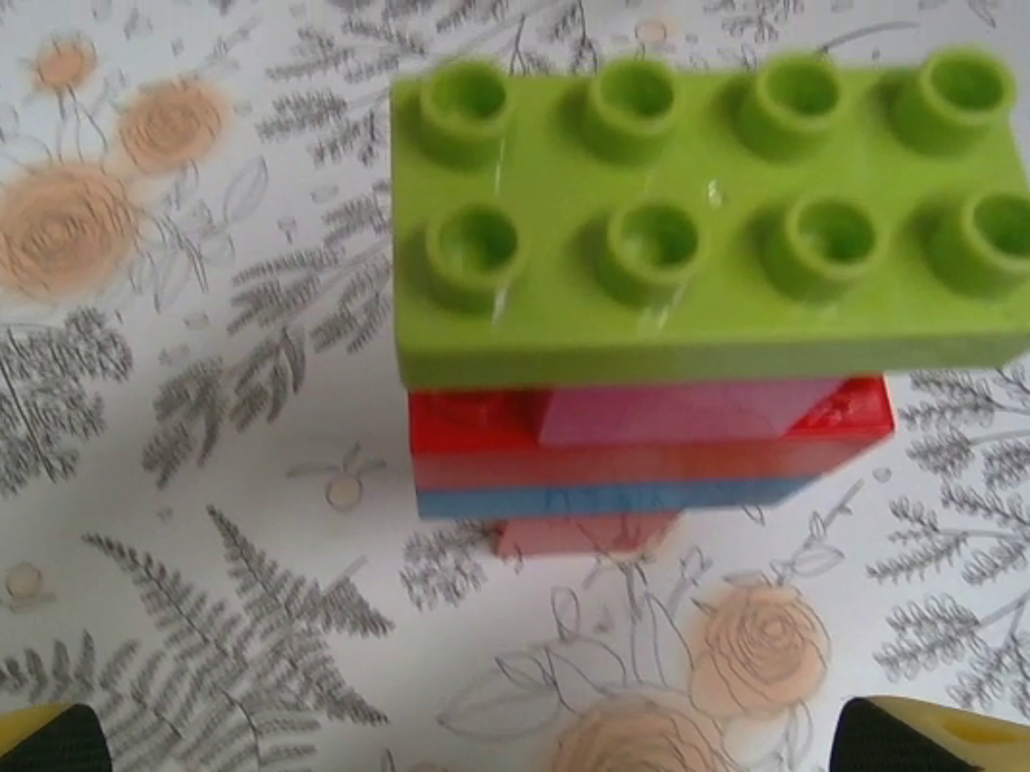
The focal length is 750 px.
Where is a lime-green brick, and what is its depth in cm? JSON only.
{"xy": [799, 216], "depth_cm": 6.8}
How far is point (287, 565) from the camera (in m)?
0.167
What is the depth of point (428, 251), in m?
0.066
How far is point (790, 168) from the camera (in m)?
0.074
